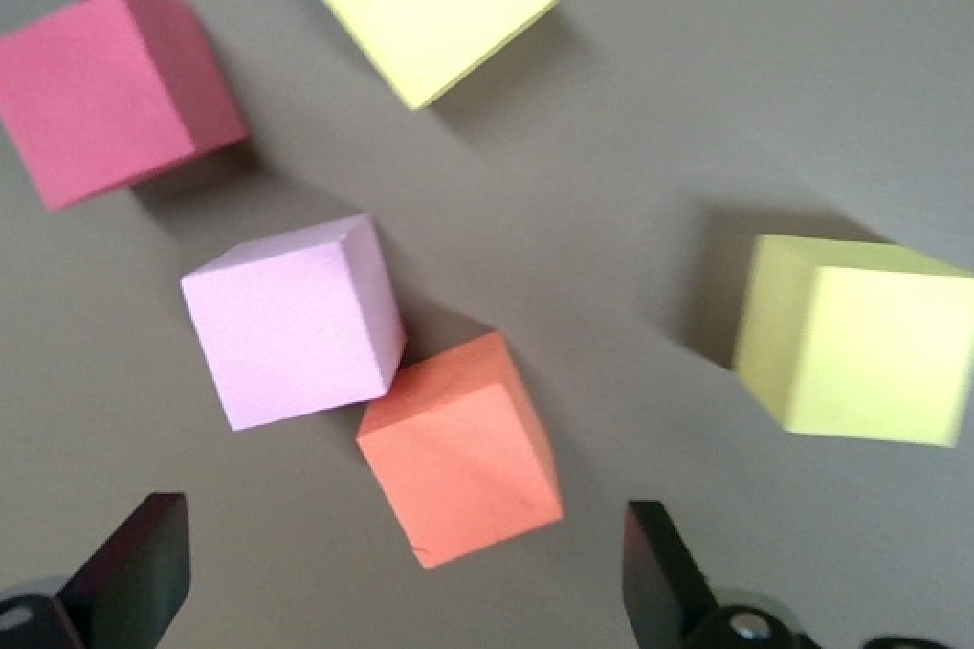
Prompt: The camera is staying still. Which way should the red block at 110,94 move so it's centred from side to side in the photo?
Response: right

Prompt: So in this shot, is the pale lilac block at 297,320 right or left of the orange block at 454,445?
Response: left

Prompt: Which way, up or down in the image, would the red block at 110,94 have to slide to end up at the orange block at 454,445?
Response: down

Prompt: Is the red block at 110,94 narrow enough to fit between gripper fingers that open to 0.048 m? Yes or no?
Response: no

Prompt: quick one: in the image, would the pale lilac block at 297,320 go down or up to get to the orange block at 454,445?
Response: down

